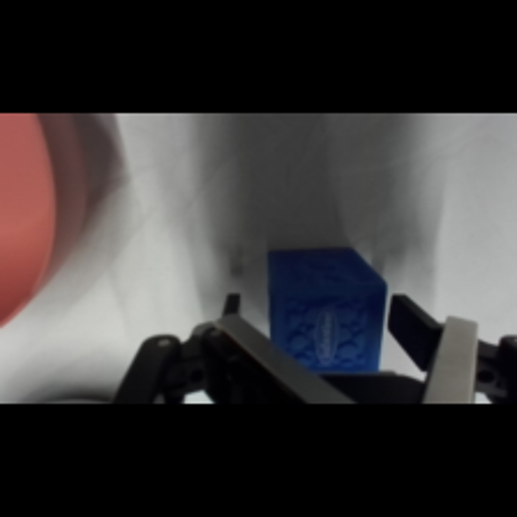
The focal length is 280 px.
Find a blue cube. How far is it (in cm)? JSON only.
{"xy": [324, 310], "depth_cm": 12.7}
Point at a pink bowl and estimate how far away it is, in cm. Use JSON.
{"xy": [24, 220], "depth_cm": 16.5}
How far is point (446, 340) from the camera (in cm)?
9.5
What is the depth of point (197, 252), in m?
0.168
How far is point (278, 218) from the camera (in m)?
0.160
